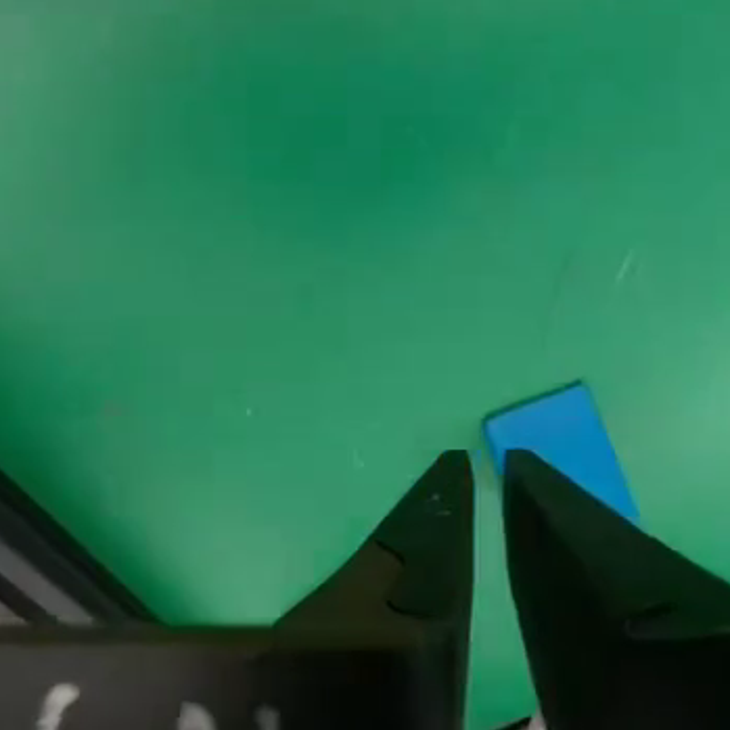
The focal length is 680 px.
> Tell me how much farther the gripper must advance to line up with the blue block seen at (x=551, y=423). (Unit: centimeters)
6.1 centimeters.
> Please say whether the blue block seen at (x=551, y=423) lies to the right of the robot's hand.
Yep.
